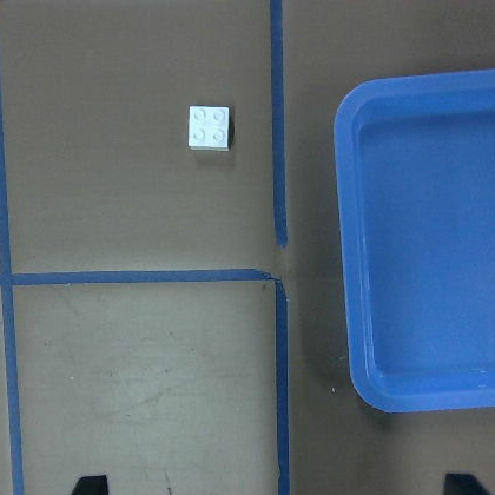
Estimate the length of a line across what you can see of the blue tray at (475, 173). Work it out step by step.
Actual size ≈ 26.2 cm
Edge pixels: (470, 72), (493, 404)
Size in the image = sqrt((493 - 470)^2 + (404 - 72)^2) = 333 px
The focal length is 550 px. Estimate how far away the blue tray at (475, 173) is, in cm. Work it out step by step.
Distance = focal length * actual size / size in the image = 550 * 26.2 / 333 = 43.3 cm
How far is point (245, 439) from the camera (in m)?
0.487
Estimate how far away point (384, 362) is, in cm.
47.5
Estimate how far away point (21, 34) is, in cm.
46.8
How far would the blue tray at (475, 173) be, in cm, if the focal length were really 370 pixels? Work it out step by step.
Distance = focal length * actual size / size in the image = 370 * 26.2 / 333 = 29.1 cm
